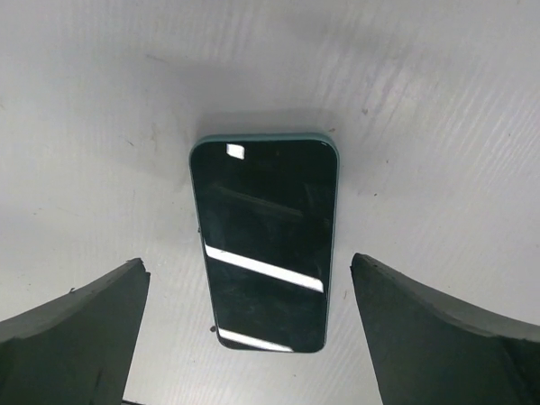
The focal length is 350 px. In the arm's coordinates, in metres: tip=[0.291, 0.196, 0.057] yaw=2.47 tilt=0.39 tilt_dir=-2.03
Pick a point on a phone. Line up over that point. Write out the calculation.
Phone: pixel (266, 188)
Going straight down, the gripper lands at: (256, 220)
Offset right in the image ≈ 0.005 m
Offset up in the image ≈ 0.018 m
Image right, in the arm's axes = (cos(yaw), sin(yaw)) = (cos(2.47), sin(2.47)) = (-0.783, 0.622)
Image up, in the arm's axes = (-sin(yaw), cos(yaw)) = (-0.622, -0.783)
Move = offset right × image right + offset up × image up = 0.005 × (-0.783, 0.622) + 0.018 × (-0.622, -0.783) = (-0.015, -0.011) m
Target = tip + move = (0.291, 0.196) + (-0.015, -0.011) = (0.276, 0.185) m
Length of the move = √((-0.015)² + (-0.011)²) = 0.019 m
Already lined up (within 0.02 m)? 0.019 < 0.02, so yes
